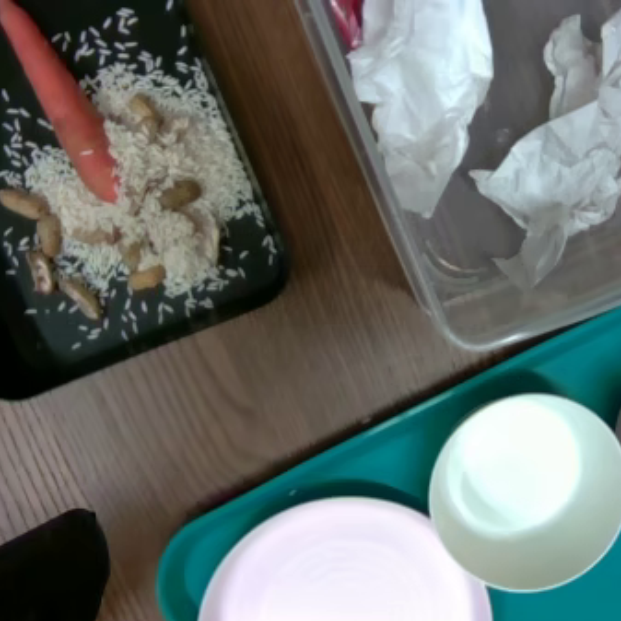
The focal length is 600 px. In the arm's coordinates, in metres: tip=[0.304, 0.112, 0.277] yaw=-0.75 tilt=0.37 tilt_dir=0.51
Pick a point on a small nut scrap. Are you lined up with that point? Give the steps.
Small nut scrap: pixel (24, 203)
Spot straight below the gripper: (338, 338)
Error right in the picture ≈ -0.181 m
Error up in the picture ≈ 0.079 m
Picture right, in the arm's axes = (cos(yaw), sin(yaw)) = (cos(-0.75), sin(-0.75)) = (0.732, -0.682)
Picture up, in the arm's axes = (-sin(yaw), cos(yaw)) = (0.682, 0.732)
Move = error right × picture right + error up × picture up = -0.181 × (0.732, -0.682) + 0.079 × (0.682, 0.732) = (-0.079, 0.181) m
Goal = tip + move = (0.304, 0.112) + (-0.079, 0.181) = (0.225, 0.293) m
Distance to move = √((-0.079)² + 0.181²) = 0.197 m
Lined up (within 0.02 m)? 0.197 ≥ 0.02, so no
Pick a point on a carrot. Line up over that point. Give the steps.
Carrot: pixel (72, 117)
Spot straight below the gripper: (338, 338)
Error right in the picture ≈ -0.145 m
Error up in the picture ≈ 0.123 m
Picture right, in the arm's axes = (cos(yaw), sin(yaw)) = (cos(-0.75), sin(-0.75)) = (0.732, -0.682)
Picture up, in the arm's axes = (-sin(yaw), cos(yaw)) = (0.682, 0.732)
Move = error right × picture right + error up × picture up = -0.145 × (0.732, -0.682) + 0.123 × (0.682, 0.732) = (-0.022, 0.189) m
Goal = tip + move = (0.304, 0.112) + (-0.022, 0.189) = (0.282, 0.301) m
Distance to move = √((-0.022)² + 0.189²) = 0.190 m
Already lined up (within 0.02 m)? 0.190 ≥ 0.02, so no
